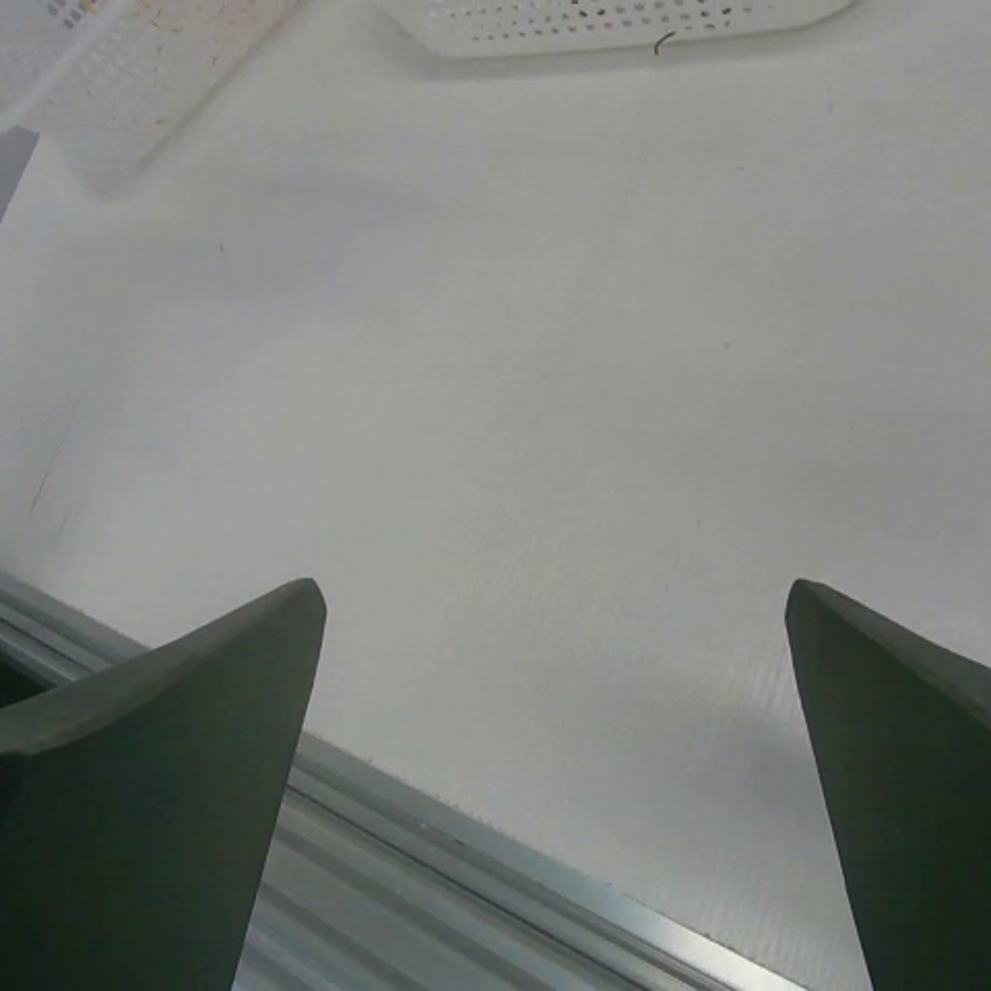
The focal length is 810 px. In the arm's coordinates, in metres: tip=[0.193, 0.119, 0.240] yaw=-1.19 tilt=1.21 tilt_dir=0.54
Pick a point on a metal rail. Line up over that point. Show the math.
Metal rail: pixel (451, 847)
Where the gripper would land: (756, 689)
Offset right in the image ≈ -0.153 m
Offset up in the image ≈ -0.072 m
Image right, in the arm's axes = (cos(yaw), sin(yaw)) = (cos(-1.19), sin(-1.19)) = (0.372, -0.928)
Image up, in the arm's axes = (-sin(yaw), cos(yaw)) = (0.928, 0.372)
Move = offset right · image right + offset up · image up = -0.153 · (0.372, -0.928) + (-0.072) · (0.928, 0.372) = (-0.124, 0.115) m
Goal = tip + move = (0.193, 0.119) + (-0.124, 0.115) = (0.069, 0.234) m
Length of the move = √((-0.124)² + 0.115²) = 0.169 m
Lined up to begin with (within 0.02 m)? 0.169 ≥ 0.02, so no
